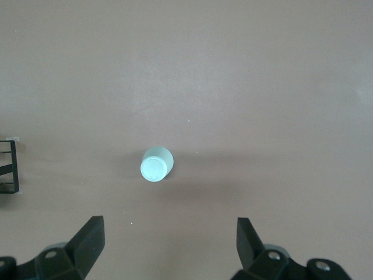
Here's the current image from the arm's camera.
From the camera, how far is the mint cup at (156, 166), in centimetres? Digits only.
47.3

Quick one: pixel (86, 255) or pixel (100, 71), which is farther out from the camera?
pixel (100, 71)

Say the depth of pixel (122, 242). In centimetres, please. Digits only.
58.4

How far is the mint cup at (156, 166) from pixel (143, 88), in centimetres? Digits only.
19.3

